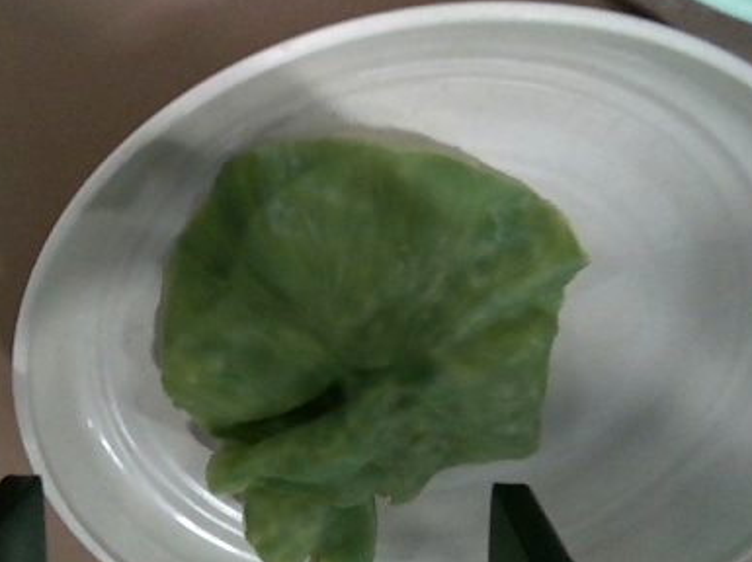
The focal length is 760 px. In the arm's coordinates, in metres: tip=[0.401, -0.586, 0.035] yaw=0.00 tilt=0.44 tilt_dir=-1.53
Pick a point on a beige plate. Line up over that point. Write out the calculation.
Beige plate: at (741, 322)
Where the gripper would land: (272, 431)
Error right in the image ≈ 0.114 m
Error up in the image ≈ 0.024 m
Image right, in the arm's axes = (cos(yaw), sin(yaw)) = (cos(0.00), sin(0.00)) = (1.000, 0.000)
Image up, in the arm's axes = (-sin(yaw), cos(yaw)) = (0.000, 1.000)
Move = error right × image right + error up × image up = 0.114 × (1.000, 0.000) + 0.024 × (0.000, 1.000) = (0.114, 0.024) m
Goal = tip + move = (0.401, -0.586) + (0.114, 0.024) = (0.515, -0.562) m
Distance to move = √(0.114² + 0.024²) = 0.116 m
Lined up before the move (within 0.02 m)? 0.116 ≥ 0.02, so no
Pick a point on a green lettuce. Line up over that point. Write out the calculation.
Green lettuce: at (360, 322)
Where the gripper would land: (272, 431)
Error right in the image ≈ 0.021 m
Error up in the image ≈ 0.035 m
Image right, in the arm's axes = (cos(yaw), sin(yaw)) = (cos(0.00), sin(0.00)) = (1.000, 0.000)
Image up, in the arm's axes = (-sin(yaw), cos(yaw)) = (0.000, 1.000)
Move = error right × image right + error up × image up = 0.021 × (1.000, 0.000) + 0.035 × (0.000, 1.000) = (0.021, 0.035) m
Goal = tip + move = (0.401, -0.586) + (0.021, 0.035) = (0.422, -0.551) m
Distance to move = √(0.021² + 0.035²) = 0.041 m
Lined up before the move (within 0.02 m)? 0.041 ≥ 0.02, so no
